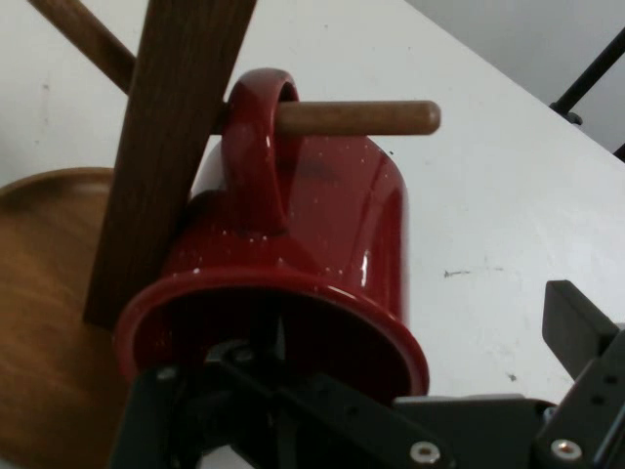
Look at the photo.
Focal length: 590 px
Operator: The spot at (220, 64) further away than the spot at (487, 220)?
A. No B. Yes
Robot: A
Operator: For this image, determine the depth of the low peg located at (356, 119).
A. 6.3 in B. 3.0 in
Robot: A
Operator: Give the 3D distance separating the spot at (220, 64) and the low peg located at (356, 119).
A. 2.9 in B. 10.5 in C. 5.5 in D. 1.6 in
Robot: D
